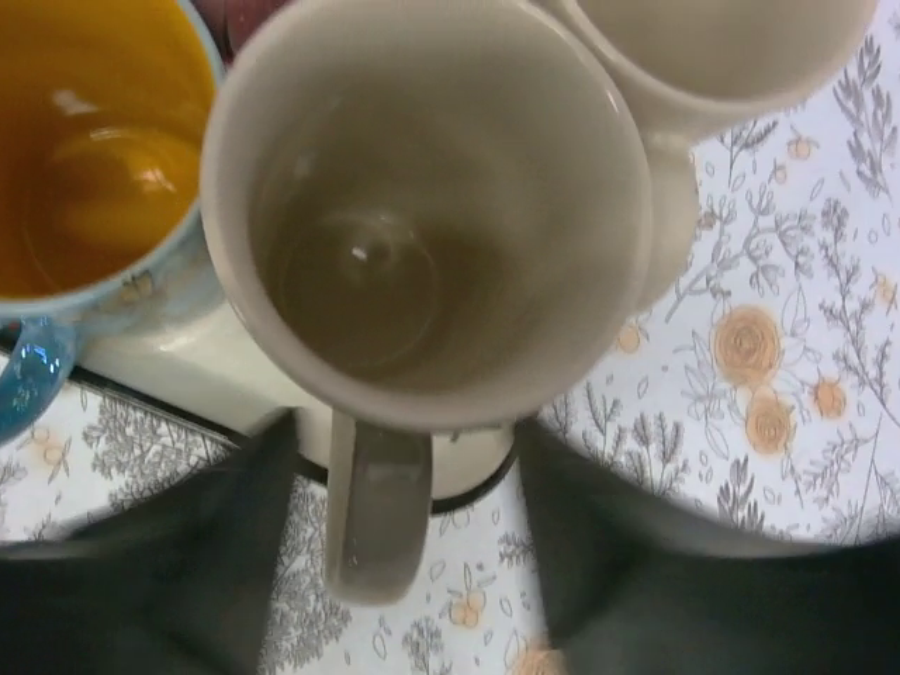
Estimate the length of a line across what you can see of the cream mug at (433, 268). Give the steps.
True size ≈ 8.7 cm
Edge pixels: (251, 334), (649, 192)
Size in the image = √((649 − 251)² + (334 − 192)²) = 423 px
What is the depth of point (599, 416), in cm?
27.9
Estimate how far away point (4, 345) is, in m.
0.218
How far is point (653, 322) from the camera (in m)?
0.287
